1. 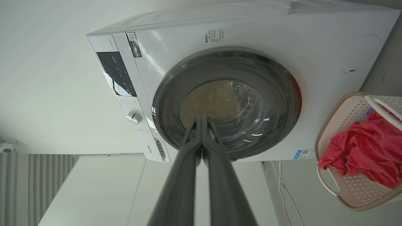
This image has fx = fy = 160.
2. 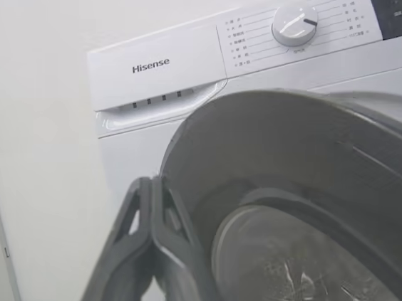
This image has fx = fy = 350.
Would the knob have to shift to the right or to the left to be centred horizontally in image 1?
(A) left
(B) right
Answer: B
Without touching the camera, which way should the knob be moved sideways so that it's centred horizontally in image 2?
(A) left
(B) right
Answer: A
